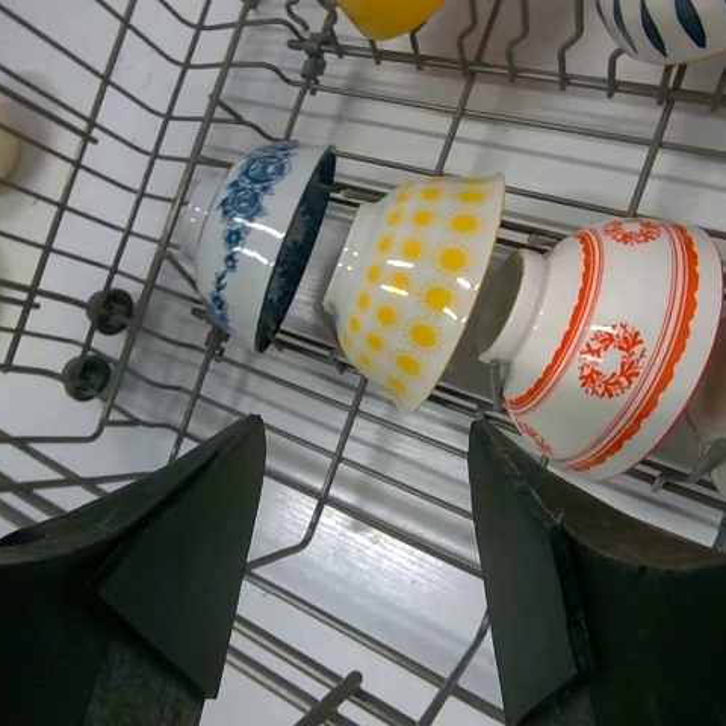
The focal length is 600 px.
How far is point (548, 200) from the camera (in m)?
0.323
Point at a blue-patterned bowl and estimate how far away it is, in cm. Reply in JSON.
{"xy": [256, 242], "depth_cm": 26.8}
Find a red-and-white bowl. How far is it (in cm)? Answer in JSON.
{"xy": [617, 342], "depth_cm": 20.3}
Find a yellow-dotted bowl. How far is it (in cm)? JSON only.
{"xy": [422, 285], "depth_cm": 23.5}
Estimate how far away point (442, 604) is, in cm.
33.4
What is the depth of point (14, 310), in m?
0.501
